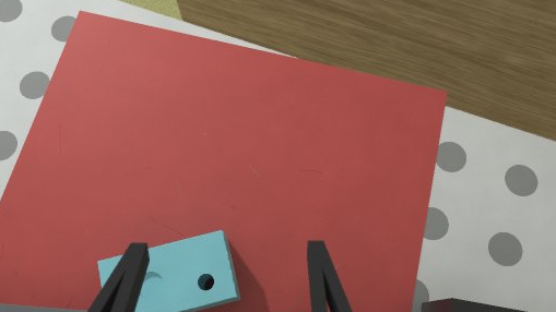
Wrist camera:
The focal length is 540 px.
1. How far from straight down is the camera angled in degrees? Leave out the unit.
17
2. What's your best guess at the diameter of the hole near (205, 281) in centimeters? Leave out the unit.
1.2
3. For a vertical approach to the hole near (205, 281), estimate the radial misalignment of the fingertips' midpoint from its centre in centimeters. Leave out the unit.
4.4
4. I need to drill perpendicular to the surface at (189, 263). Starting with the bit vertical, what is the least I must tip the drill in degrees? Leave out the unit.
0
